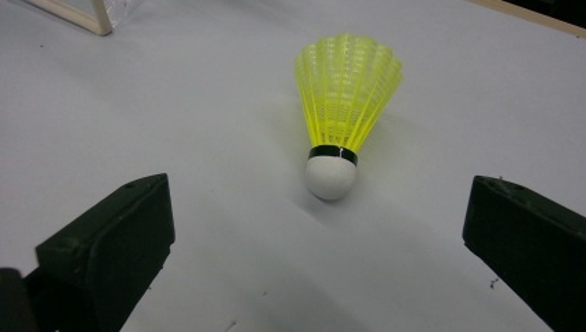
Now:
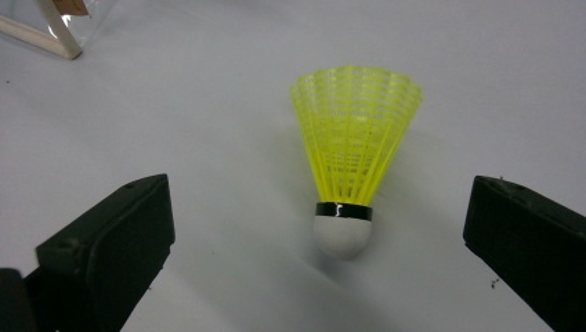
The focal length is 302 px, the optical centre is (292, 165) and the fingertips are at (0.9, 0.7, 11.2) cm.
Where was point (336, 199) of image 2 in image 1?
[327, 143]
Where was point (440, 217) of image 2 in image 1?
[422, 196]
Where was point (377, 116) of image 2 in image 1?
[365, 77]
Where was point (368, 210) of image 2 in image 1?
[354, 155]
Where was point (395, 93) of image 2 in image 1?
[381, 61]
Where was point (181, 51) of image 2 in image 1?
[199, 40]
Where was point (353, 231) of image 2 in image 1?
[340, 168]
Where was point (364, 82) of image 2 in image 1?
[356, 48]
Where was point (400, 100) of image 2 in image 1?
[384, 68]
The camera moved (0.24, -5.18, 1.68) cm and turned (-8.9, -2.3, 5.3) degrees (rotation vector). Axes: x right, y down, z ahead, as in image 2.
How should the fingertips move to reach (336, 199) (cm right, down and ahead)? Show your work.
Match in image 1: (327, 143)
Lens distortion: small
Without the rotation = (327, 143) rotated by (8.9, 2.3, -5.3) degrees = (336, 91)
Shift in y = 91 - 199 = -108 px
Pixels from centre = 91 - 165 = -74 px
Depth = (focal length * move down - pixels from centre * move ahead) / shift = (302 * (-5.18) - (-74) * 1.68) / (-108) = (-1564.36 - (-124.32)) / (-108) = -1440.04 / (-108) = 13.3 cm
Right of the camera = (x - centre x) * depth / focal length = (336 - 292) * 13.3 / 302 = 1.9 cm
Down from the camera = (y - centre y) * depth / focal length = (199 - 165) * 13.3 / 302 = 1.5 cm
Offset = (right, down, depth) - fingertips = (1.9, 1.5, 13.3) - (0.9, 0.7, 11.2) = (1.0, 0.8, 2.1) cm
Between the fingers? no
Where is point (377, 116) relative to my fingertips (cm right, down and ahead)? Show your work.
Match in image 1: (365, 77)
Lens distortion: small
Without the rotation = (365, 77) rotated by (8.9, 2.3, -5.3) degrees = (372, 14)
Shift in y = 14 - 116 = -102 px
Pixels from centre = 14 - 165 = -151 px
Depth = (focal length * move down - pixels from centre * move ahead) / shift = (302 * (-5.18) - (-151) * 1.68) / (-102) = (-1564.36 - (-253.68)) / (-102) = -1310.68 / (-102) = 12.8 cm
Right of the camera = (x - centre x) * depth / focal length = (377 - 292) * 12.8 / 302 = 3.6 cm
Down from the camera = (y - centre y) * depth / focal length = (116 - 165) * 12.8 / 302 = -2.1 cm
Offset = (right, down, depth) - fingertips = (3.6, -2.1, 12.8) - (0.9, 0.7, 11.2) = (2.7, -2.8, 1.6) cm
Between the fingers? no
